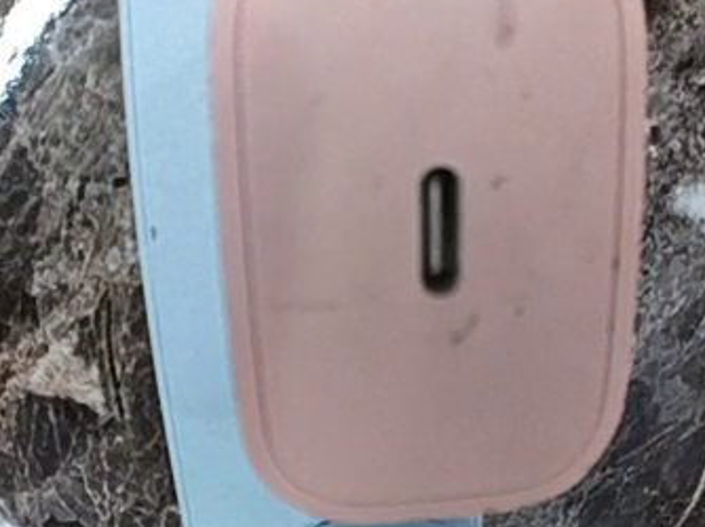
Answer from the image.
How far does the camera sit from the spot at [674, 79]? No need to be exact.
11 cm.
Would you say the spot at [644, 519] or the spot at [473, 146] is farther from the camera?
The spot at [644, 519].
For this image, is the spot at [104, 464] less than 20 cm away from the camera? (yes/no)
Yes.
